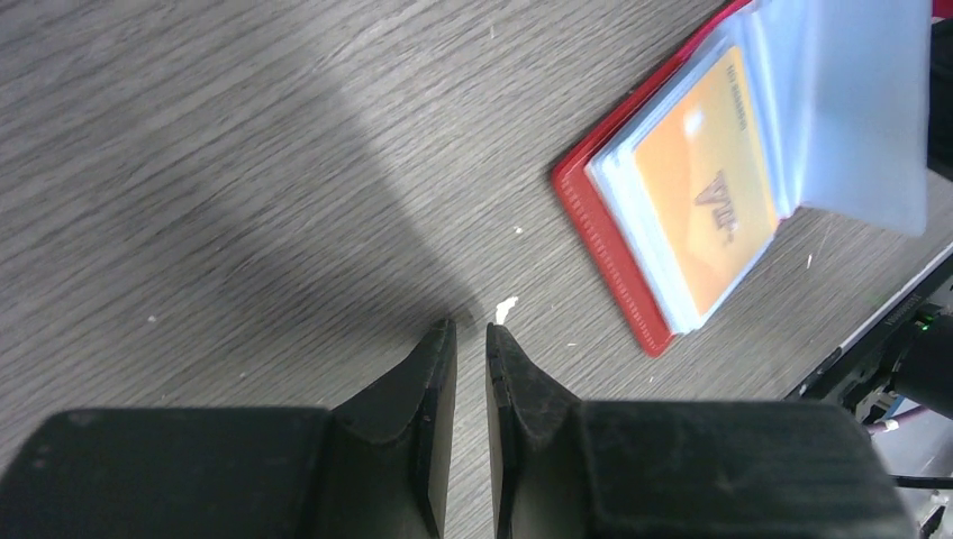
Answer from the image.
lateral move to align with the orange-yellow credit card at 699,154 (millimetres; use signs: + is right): 77
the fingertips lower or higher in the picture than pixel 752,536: higher
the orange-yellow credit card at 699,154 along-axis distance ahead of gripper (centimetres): 5
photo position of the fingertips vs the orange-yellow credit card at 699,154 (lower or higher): lower
